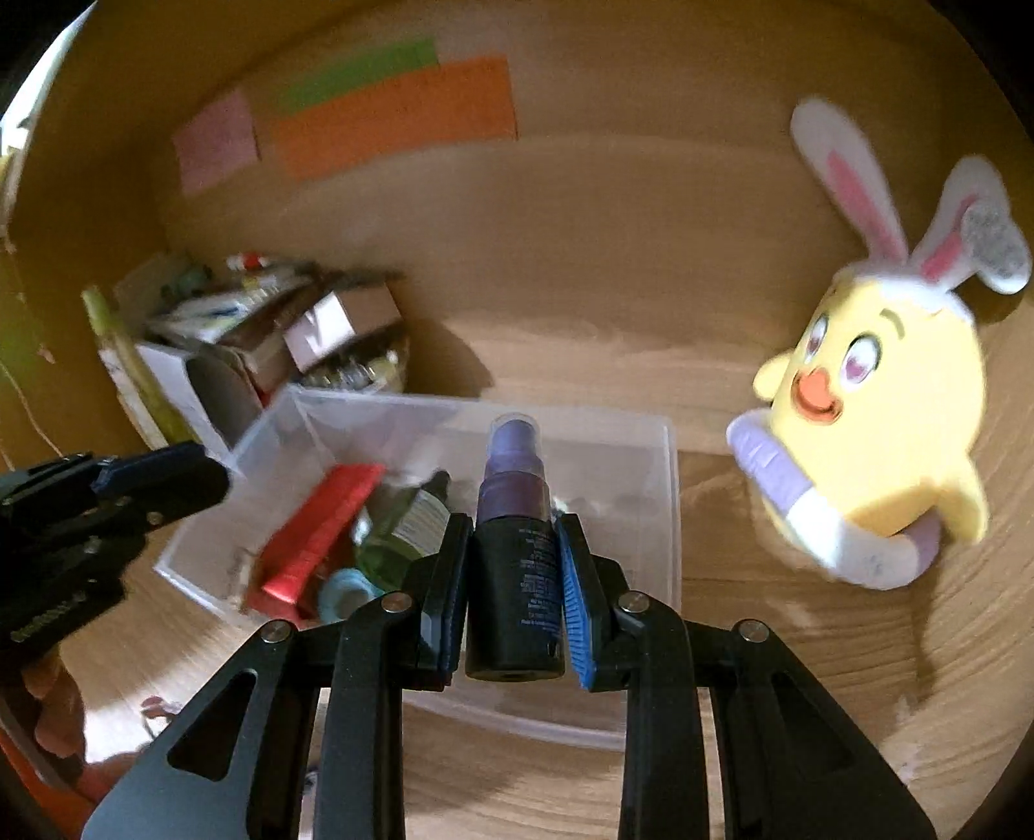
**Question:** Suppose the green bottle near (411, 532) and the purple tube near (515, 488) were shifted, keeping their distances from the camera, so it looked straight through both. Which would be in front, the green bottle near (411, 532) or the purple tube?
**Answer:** the purple tube

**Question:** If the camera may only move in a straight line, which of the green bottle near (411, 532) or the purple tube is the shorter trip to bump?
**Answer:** the purple tube

